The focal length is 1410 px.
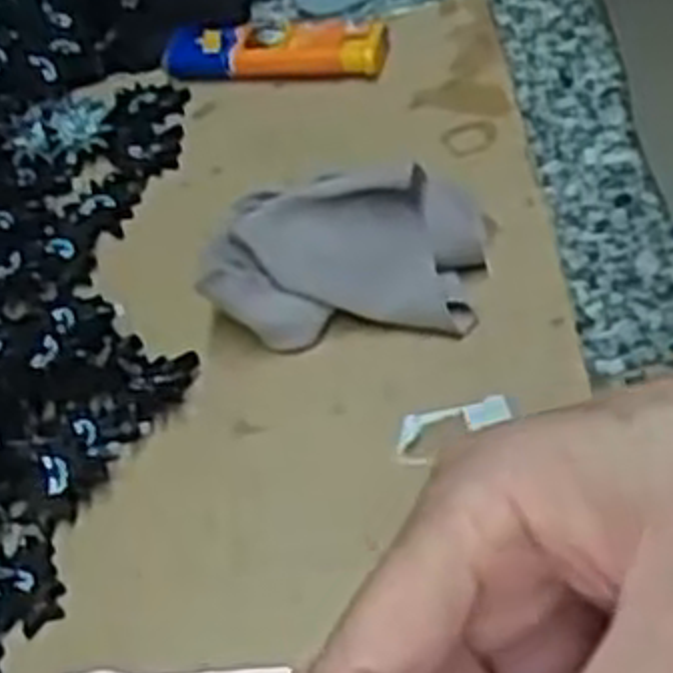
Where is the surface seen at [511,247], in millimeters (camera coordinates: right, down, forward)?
(52, -26, 417)

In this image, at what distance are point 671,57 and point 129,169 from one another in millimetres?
1496

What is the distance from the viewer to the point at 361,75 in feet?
1.60

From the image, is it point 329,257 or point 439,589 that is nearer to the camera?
point 439,589

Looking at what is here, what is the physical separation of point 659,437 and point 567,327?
0.16 meters

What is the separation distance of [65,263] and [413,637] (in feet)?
0.81

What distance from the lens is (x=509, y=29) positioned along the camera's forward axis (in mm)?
510

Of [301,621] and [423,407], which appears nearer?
[301,621]

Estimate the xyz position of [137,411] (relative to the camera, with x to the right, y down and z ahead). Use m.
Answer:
(-0.055, 0.021, 0.385)

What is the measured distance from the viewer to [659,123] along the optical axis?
6.301 ft

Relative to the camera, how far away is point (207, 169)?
47.3cm

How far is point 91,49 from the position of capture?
0.53 m

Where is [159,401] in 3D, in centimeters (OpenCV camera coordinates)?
(-4.9, 1.8, 38.7)

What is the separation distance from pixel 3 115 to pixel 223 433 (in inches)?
7.01

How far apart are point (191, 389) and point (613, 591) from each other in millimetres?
190

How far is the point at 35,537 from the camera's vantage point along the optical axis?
0.37 meters

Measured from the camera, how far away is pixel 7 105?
0.52m

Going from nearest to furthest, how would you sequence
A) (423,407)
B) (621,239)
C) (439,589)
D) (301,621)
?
(439,589)
(301,621)
(423,407)
(621,239)

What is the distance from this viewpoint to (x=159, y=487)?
377 millimetres

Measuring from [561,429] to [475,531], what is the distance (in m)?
0.02

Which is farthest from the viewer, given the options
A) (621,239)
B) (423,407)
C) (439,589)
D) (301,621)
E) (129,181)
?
(129,181)

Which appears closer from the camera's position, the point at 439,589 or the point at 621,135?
the point at 439,589

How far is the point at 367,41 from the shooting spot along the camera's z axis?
0.48 m
